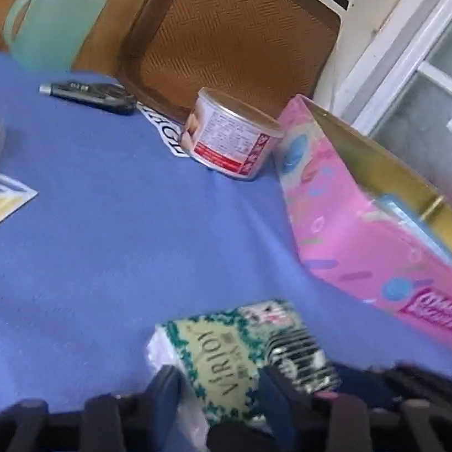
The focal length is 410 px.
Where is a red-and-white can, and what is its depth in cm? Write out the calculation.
Location: (230, 134)
Edge pixels: (189, 117), (269, 155)
Size in the image = sqrt((269 - 189)^2 + (155 - 117)^2) = 89 px
Actual size ≈ 7.8 cm
Depth = focal length * actual size / size in the image = 410 * 7.8 / 89 = 35.9 cm
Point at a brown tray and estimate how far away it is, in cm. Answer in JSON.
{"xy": [233, 23], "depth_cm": 49.8}
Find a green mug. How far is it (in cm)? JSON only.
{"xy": [51, 29], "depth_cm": 33.2}
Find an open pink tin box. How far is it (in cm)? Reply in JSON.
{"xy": [388, 244], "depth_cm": 28.2}
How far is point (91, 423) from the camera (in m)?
0.083
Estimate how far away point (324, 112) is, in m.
0.510
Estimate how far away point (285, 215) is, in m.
0.355
